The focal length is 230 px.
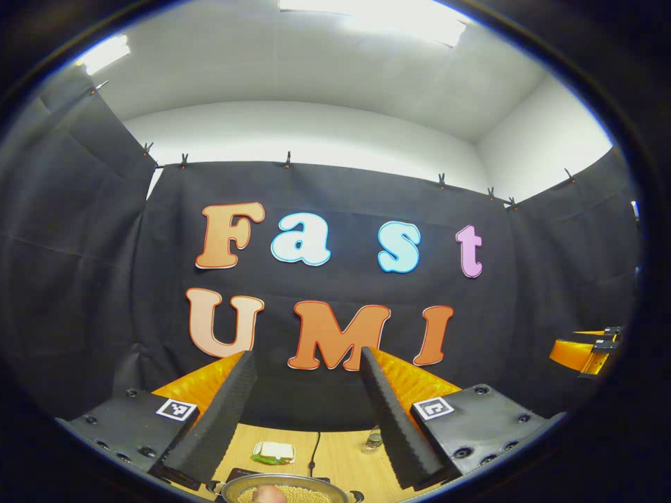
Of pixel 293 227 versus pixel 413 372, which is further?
pixel 293 227

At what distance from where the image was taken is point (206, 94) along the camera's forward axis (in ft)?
4.476

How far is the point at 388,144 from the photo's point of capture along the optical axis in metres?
1.582

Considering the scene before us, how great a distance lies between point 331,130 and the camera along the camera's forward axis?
153.3 cm

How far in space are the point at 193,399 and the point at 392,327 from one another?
78.3cm

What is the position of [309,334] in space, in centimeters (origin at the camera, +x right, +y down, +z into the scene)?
(-8.3, 32.4, 71.7)

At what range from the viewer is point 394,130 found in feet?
5.395

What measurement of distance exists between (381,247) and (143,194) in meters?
1.049

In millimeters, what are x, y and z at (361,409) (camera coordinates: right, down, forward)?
(133, 714, 689)

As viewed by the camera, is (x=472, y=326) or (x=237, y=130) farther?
(x=237, y=130)

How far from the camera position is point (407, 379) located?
98 mm

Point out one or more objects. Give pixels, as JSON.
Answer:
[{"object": "thin black cable", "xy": [315, 450]}, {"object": "clear plastic bottle", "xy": [373, 439]}, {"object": "pot", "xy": [285, 490]}]

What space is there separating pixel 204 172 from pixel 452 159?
195.7cm

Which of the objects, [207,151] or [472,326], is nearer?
[472,326]

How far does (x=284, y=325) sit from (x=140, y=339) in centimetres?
65.7

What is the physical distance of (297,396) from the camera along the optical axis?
26.62 inches

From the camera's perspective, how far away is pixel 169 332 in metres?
0.672

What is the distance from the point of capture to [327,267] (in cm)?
77.6
